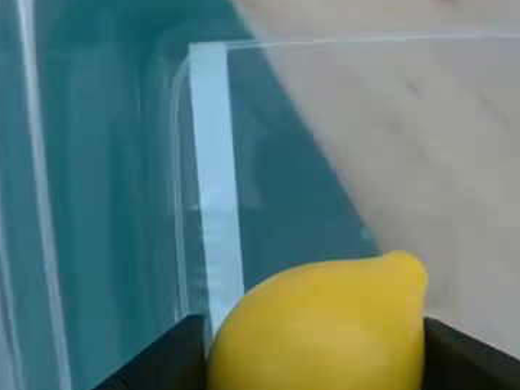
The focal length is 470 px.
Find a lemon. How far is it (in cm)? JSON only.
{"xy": [314, 364], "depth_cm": 8.5}
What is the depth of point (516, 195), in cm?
14.8
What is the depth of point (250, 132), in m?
0.151
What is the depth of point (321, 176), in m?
0.152
